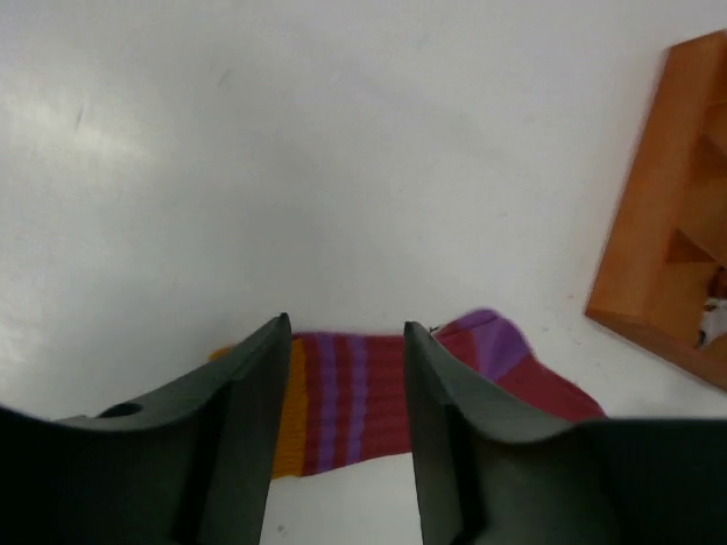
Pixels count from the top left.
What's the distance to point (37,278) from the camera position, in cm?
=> 20cm
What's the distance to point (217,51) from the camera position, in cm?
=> 23cm
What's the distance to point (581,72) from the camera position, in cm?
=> 36cm
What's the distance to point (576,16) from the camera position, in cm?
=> 35cm
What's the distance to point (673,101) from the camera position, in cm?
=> 39cm
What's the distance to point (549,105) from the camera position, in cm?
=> 34cm
